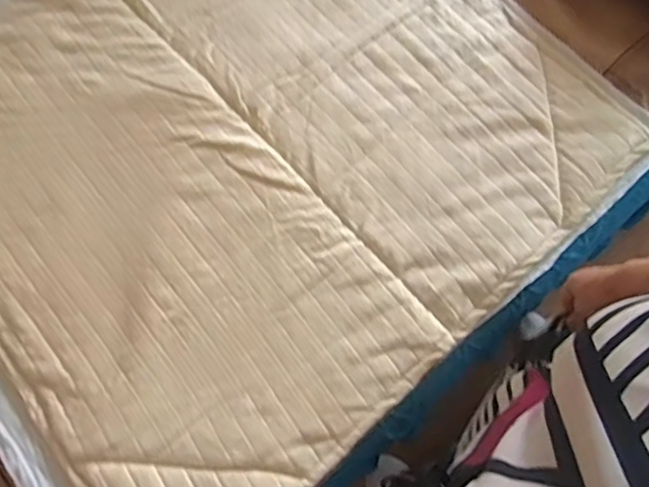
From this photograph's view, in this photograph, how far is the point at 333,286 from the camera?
85.6cm

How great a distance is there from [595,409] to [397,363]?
519 millimetres

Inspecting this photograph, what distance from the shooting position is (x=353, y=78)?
0.941m

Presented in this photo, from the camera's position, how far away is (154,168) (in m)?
0.931

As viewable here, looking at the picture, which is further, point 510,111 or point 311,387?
point 510,111

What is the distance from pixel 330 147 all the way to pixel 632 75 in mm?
509

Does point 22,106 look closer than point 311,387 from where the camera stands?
No

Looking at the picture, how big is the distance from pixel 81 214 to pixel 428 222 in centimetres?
50.7

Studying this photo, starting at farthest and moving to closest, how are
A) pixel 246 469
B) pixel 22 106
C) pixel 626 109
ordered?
pixel 22 106 > pixel 626 109 > pixel 246 469

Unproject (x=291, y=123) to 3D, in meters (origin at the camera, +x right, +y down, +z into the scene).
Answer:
(-0.048, -0.189, 0.924)

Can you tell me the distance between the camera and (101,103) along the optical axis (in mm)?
973

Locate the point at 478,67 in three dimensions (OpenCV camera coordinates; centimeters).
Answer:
(25.1, -28.8, 92.6)

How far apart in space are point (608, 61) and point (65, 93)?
0.880 metres

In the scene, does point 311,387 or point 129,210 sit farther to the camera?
point 129,210

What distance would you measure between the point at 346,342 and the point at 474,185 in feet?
0.966

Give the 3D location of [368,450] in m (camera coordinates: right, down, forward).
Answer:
(0.065, 0.272, 0.839)

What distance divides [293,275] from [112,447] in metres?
0.308

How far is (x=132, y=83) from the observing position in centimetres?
97.1

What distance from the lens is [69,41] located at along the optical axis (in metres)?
1.013

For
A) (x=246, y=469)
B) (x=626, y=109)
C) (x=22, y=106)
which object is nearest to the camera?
(x=246, y=469)

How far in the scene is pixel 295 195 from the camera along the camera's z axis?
35.43 inches

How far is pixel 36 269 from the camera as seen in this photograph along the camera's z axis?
91.2cm

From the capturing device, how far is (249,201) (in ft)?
2.955
